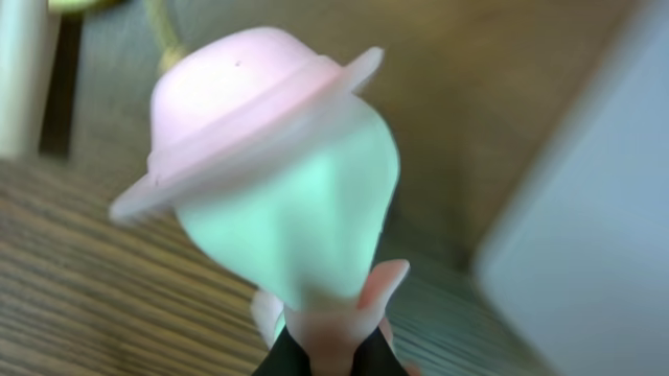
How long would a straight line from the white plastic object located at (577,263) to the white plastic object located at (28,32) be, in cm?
26.0
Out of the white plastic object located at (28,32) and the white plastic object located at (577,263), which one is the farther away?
white plastic object located at (577,263)
